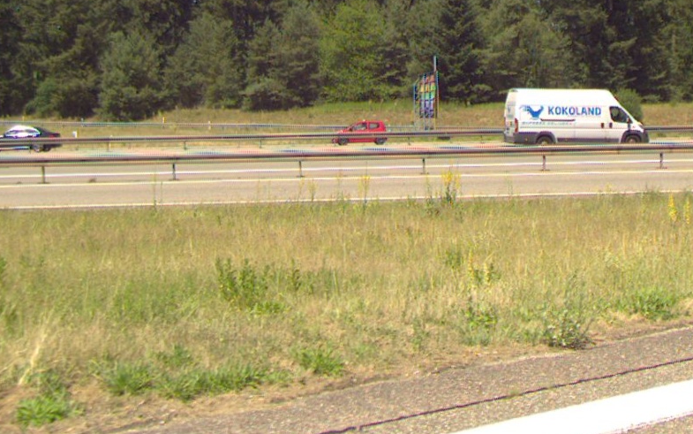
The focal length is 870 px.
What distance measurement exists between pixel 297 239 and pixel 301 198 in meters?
7.91

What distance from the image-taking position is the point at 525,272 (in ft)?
24.1

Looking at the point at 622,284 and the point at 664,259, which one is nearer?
the point at 622,284

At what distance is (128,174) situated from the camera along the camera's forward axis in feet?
96.5

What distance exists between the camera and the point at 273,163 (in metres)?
32.1

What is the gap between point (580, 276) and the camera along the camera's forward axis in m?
6.25

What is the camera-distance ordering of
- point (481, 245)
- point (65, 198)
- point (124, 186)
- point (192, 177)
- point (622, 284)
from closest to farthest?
point (622, 284) → point (481, 245) → point (65, 198) → point (124, 186) → point (192, 177)

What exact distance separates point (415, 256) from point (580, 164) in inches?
837

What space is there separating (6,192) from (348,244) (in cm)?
1625

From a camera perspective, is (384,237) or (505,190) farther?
(505,190)

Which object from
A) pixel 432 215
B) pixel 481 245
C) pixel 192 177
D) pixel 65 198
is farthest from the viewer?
pixel 192 177

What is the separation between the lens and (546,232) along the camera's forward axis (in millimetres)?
9582

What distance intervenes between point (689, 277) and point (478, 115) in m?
31.3

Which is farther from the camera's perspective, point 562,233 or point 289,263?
point 562,233

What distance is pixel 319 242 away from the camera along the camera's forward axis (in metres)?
8.85

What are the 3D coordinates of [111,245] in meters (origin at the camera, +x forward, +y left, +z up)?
(9.43, 2.50, -0.27)

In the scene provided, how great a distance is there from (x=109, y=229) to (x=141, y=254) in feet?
8.38

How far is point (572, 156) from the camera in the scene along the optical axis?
33.0 metres

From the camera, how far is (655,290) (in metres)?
6.63

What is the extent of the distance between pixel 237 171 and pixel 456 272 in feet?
77.0

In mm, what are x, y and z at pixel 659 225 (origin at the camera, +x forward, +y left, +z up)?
(9956, -3582, -92)

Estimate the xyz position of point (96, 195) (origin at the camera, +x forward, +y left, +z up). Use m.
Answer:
(21.38, 6.08, 0.53)

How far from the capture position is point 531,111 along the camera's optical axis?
125 ft
